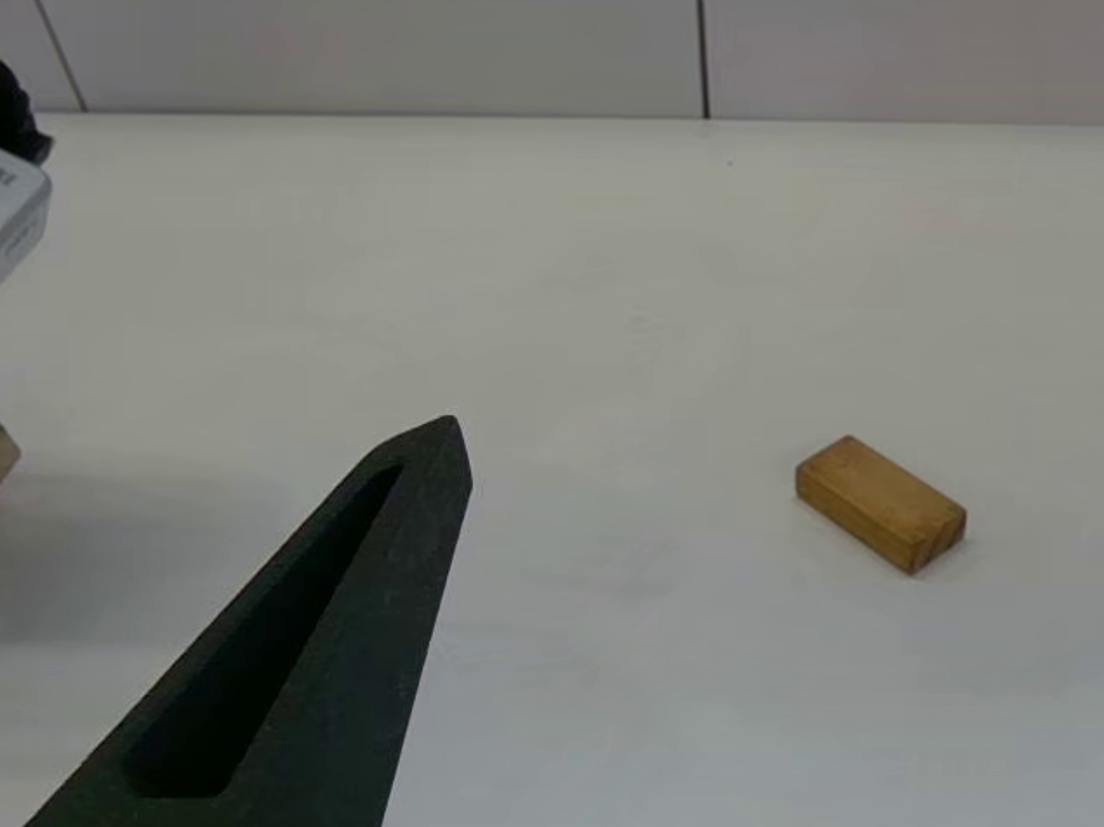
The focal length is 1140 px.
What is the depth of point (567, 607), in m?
0.388
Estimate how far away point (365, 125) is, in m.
0.662
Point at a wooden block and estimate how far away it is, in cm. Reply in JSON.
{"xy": [871, 499], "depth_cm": 39.9}
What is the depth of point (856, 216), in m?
0.590
